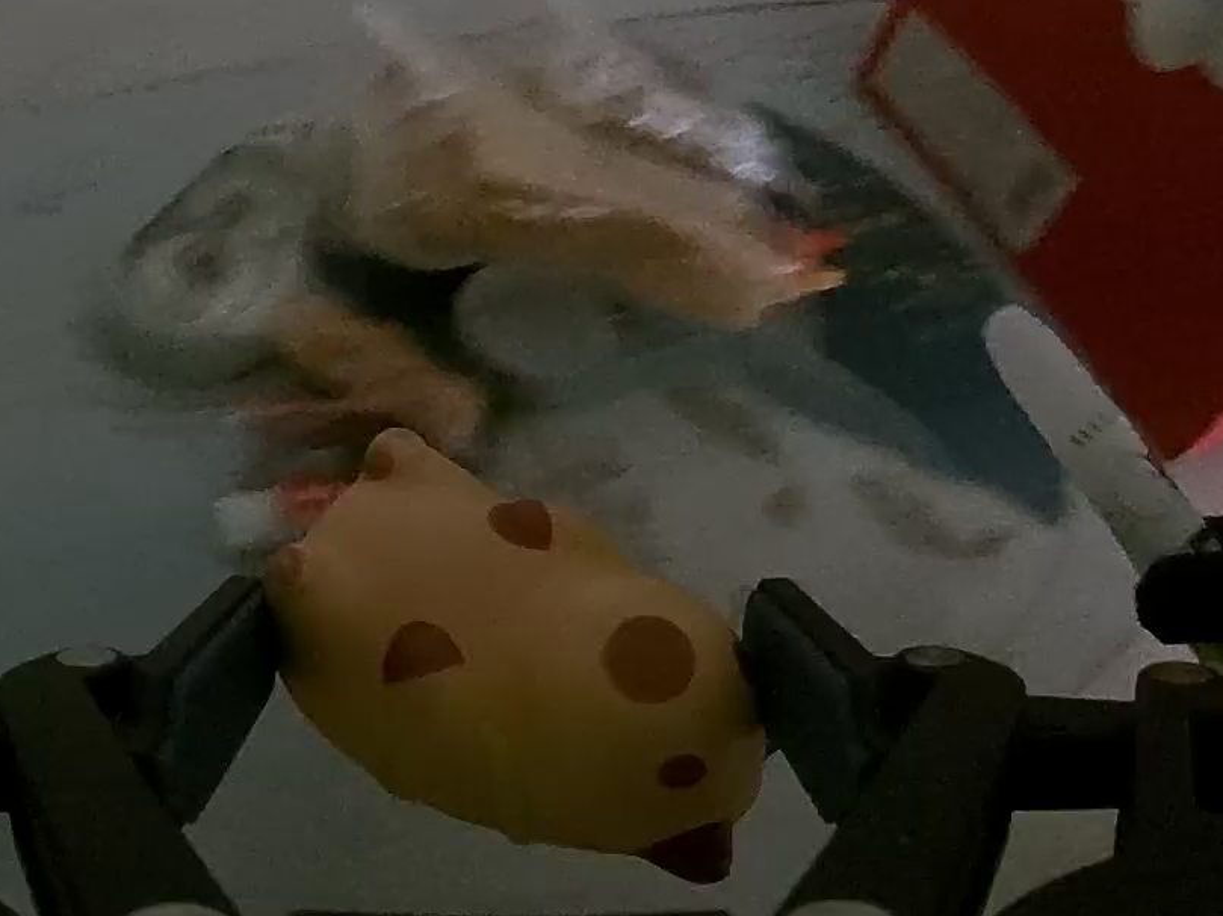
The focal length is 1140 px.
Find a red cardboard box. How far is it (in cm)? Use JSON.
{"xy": [1205, 142], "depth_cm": 30.3}
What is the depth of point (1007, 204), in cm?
38.1
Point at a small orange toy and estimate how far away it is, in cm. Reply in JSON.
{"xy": [517, 682], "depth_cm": 12.8}
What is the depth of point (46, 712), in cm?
8.9
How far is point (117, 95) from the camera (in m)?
0.327
